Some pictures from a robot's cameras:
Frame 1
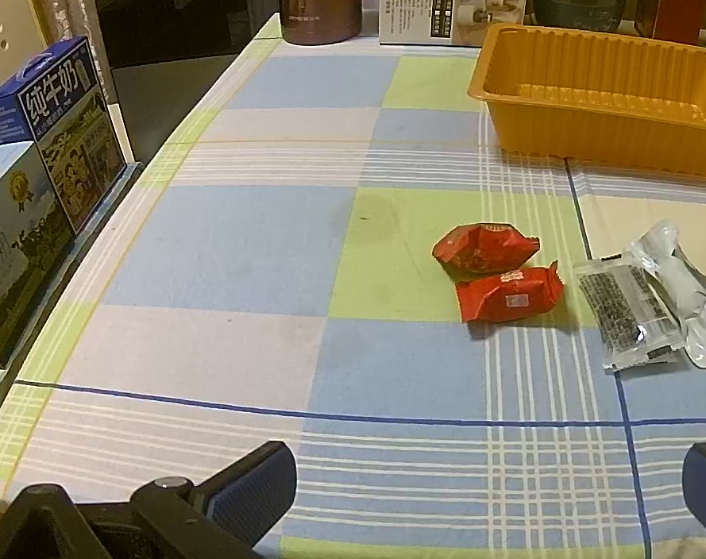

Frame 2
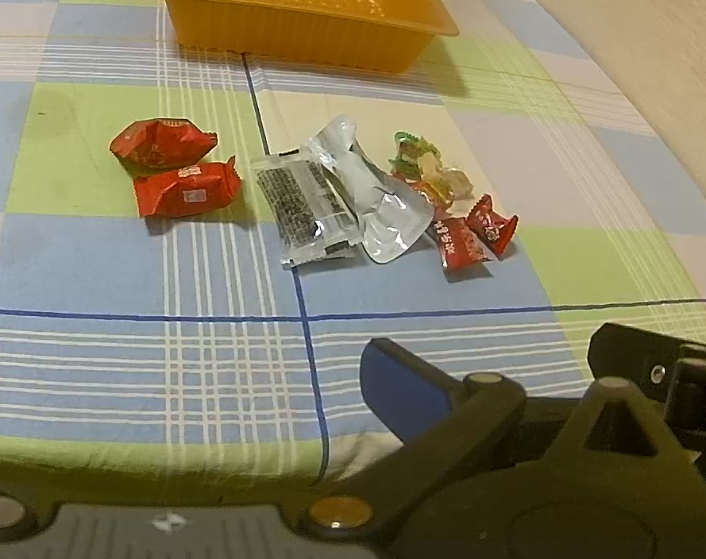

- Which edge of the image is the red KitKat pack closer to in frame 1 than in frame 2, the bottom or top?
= bottom
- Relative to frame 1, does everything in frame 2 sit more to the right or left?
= left
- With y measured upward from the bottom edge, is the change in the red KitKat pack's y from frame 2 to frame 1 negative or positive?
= negative
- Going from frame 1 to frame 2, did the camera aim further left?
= no
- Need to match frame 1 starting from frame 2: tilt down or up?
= up
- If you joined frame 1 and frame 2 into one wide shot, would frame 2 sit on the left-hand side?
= no
